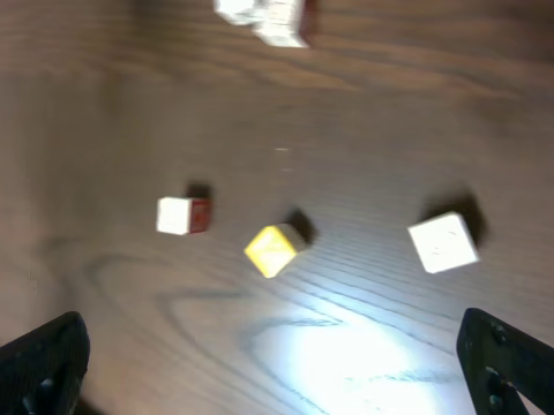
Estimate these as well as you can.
**The yellow block closer than 0.1 m to the fingertips?**
no

